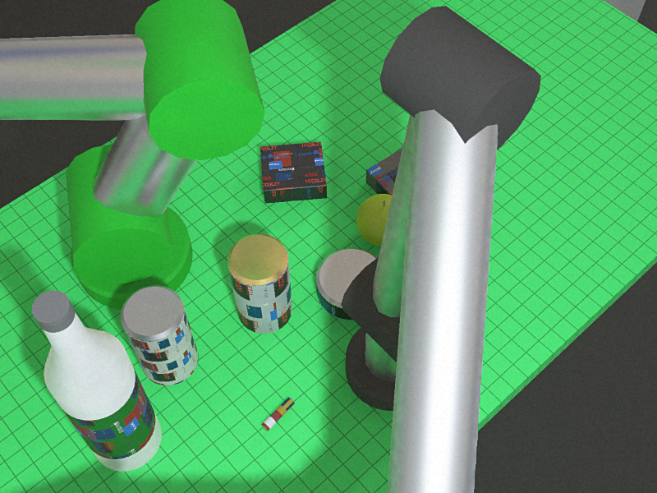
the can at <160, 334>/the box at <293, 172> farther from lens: The box.
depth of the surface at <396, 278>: 30.0 inches.
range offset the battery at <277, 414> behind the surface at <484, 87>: 14.6 inches.
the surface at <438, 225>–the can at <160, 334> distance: 15.5 inches.
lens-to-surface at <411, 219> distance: 23.5 inches.
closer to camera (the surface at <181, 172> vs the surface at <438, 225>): The surface at <438, 225>.
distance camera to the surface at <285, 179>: 42.8 inches.
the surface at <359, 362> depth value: 37.0 inches.
